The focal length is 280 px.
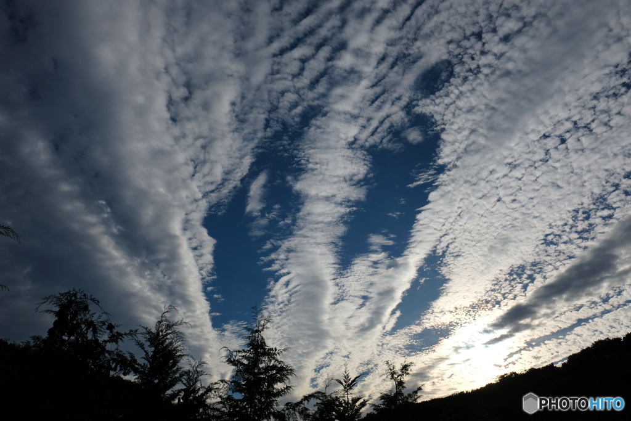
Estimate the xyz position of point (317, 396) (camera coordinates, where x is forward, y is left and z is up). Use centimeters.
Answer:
(2755, -21, -1821)

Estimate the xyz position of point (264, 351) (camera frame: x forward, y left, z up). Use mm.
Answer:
(19078, 3488, -9523)

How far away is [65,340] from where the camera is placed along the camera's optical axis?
10.0 meters

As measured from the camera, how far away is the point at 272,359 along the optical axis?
19047 mm

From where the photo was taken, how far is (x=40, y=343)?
34.2 feet

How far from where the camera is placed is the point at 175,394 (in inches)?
625

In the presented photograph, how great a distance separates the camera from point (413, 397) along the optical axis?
35.2 meters

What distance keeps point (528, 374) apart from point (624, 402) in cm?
1308

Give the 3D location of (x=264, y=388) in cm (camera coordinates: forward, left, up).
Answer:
(1778, 321, -1125)

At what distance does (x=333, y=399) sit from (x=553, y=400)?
19179mm

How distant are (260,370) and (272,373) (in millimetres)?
739

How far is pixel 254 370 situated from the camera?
18234mm

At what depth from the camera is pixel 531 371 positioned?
27312 mm

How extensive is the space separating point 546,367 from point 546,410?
8017 mm

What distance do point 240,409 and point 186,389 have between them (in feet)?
11.3

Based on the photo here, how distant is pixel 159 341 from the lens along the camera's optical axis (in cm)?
1711

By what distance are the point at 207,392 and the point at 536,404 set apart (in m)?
23.5

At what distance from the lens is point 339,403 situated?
30.0 m
